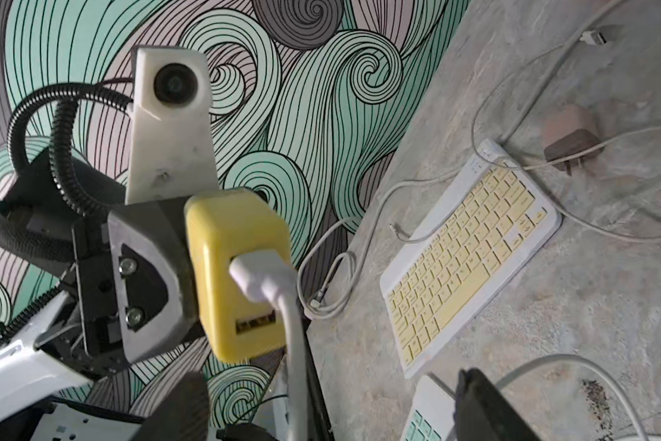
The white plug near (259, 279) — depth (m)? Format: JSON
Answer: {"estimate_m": 0.114}
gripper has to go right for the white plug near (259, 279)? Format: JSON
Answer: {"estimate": false}
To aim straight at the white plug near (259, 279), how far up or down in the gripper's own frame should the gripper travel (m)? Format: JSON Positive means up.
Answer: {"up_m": 0.009}
